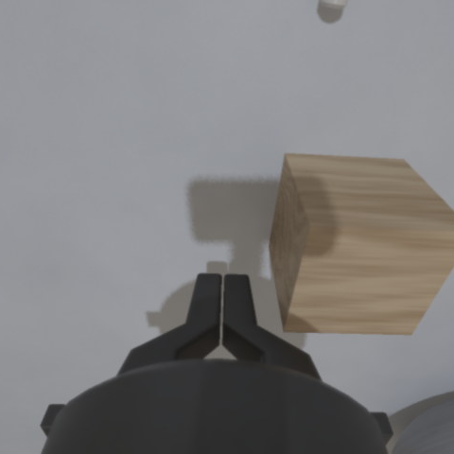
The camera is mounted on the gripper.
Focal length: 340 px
To be level with point <85, 90>, the gripper must still advance 2.6 cm.
To be level with point <369, 169>, the gripper must still advance 1.9 cm.
The cube lies roughly 5.4 cm from the fingertips.
